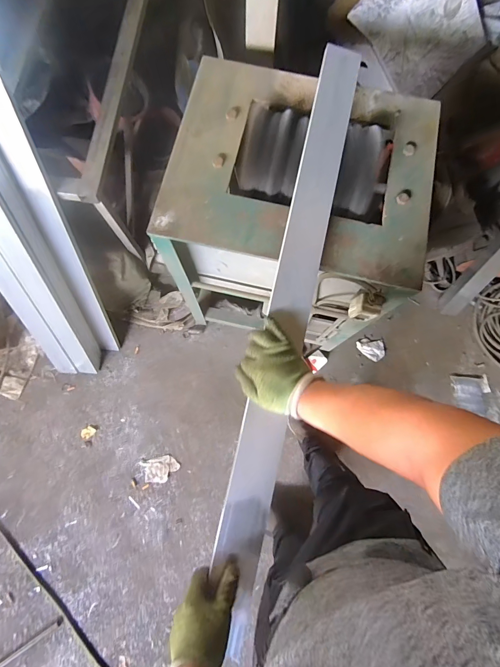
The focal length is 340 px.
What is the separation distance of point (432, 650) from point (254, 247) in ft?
2.084

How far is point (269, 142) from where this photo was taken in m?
0.722

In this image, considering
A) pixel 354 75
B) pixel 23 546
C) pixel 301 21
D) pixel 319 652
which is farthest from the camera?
pixel 301 21

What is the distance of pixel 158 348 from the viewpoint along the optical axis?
1.423 metres

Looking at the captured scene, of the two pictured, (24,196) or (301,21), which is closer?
(24,196)

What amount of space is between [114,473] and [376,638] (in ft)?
4.154

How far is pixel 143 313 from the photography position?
4.709ft

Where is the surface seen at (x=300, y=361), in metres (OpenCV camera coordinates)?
(0.093, 0.051, 0.620)

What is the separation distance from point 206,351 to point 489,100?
1490 millimetres

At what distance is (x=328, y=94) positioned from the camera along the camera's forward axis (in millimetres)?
703

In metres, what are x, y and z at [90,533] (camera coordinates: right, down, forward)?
(-0.599, 0.751, 1.296)

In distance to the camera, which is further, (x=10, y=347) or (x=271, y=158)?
(x=10, y=347)

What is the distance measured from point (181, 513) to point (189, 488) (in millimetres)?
92

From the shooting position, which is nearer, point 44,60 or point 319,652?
point 319,652

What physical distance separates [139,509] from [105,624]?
1.279 ft

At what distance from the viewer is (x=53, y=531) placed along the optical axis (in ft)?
4.222

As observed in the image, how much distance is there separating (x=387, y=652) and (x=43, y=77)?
5.067 feet

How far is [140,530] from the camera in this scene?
1308 mm

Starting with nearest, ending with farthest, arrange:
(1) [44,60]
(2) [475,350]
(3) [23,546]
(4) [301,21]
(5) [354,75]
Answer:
(5) [354,75]
(1) [44,60]
(3) [23,546]
(2) [475,350]
(4) [301,21]

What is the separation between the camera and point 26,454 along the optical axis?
4.342 ft

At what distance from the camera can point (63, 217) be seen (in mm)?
916

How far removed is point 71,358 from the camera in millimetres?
1292

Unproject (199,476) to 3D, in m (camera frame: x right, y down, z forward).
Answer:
(-0.196, 0.555, 1.338)
